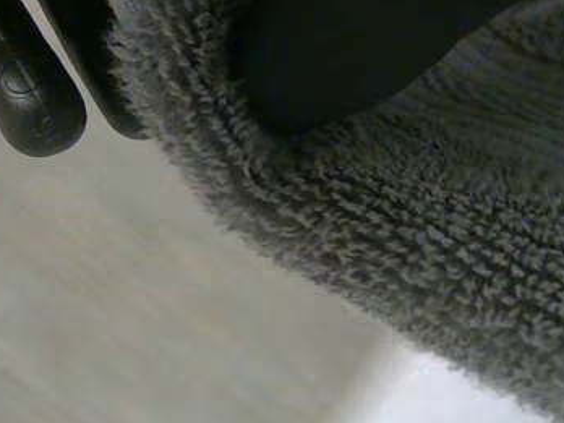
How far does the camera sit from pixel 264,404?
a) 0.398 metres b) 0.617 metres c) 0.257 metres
b

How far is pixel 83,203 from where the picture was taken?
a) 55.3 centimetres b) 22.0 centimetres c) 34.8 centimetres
a

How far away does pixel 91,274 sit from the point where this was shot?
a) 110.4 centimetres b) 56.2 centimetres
b

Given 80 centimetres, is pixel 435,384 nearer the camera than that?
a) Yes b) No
a

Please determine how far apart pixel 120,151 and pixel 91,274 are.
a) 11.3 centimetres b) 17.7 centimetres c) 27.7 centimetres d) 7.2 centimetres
a

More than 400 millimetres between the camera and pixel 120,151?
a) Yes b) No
a

